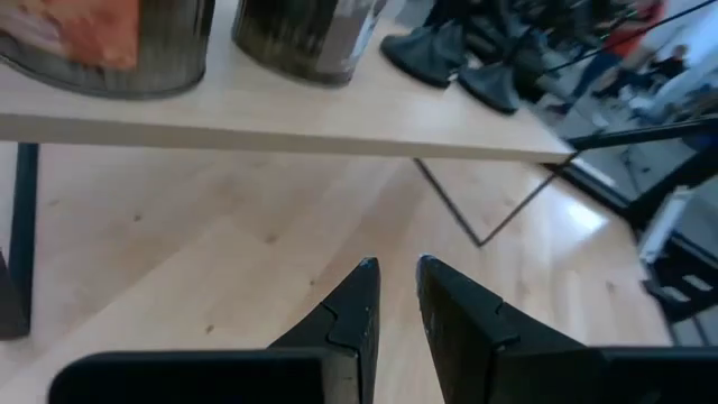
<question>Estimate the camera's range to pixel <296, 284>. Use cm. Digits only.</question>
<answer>28.5</answer>
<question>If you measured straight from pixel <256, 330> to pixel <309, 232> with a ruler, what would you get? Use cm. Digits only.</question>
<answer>10.3</answer>
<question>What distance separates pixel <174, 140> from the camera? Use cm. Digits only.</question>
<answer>14.2</answer>
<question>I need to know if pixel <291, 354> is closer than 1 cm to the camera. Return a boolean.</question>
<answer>false</answer>
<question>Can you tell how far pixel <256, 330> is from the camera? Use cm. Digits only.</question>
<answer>24.7</answer>
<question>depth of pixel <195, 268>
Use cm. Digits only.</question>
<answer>25.8</answer>
